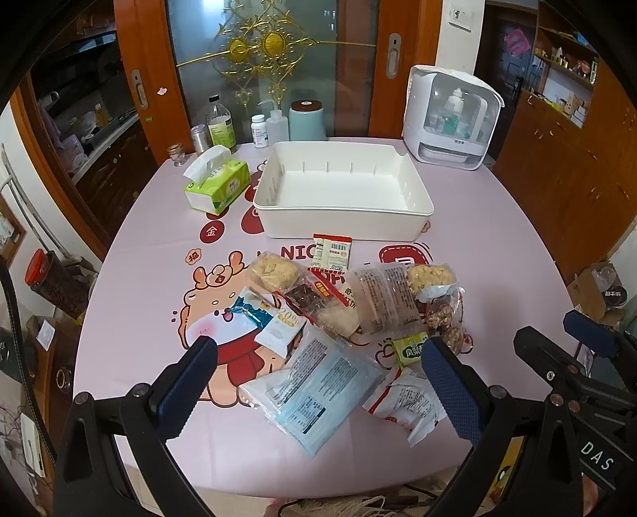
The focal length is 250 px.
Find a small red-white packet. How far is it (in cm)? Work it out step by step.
Location: (331, 251)
Edges: (314, 252), (348, 256)
Size in pixels = √((348 - 314)² + (256 - 252)²) = 34 px
Real size ≈ 6.0 cm
Depth = focal length × real size / size in pixels = 250 × 6.0 / 34 = 44.1 cm
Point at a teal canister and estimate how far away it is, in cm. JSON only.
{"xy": [307, 119], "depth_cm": 58.4}
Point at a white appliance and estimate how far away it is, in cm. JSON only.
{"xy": [454, 119], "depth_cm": 51.5}
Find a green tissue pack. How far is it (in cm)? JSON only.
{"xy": [217, 185], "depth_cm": 46.5}
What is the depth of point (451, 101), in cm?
48.3
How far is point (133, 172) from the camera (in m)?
1.28
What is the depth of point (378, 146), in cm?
51.8
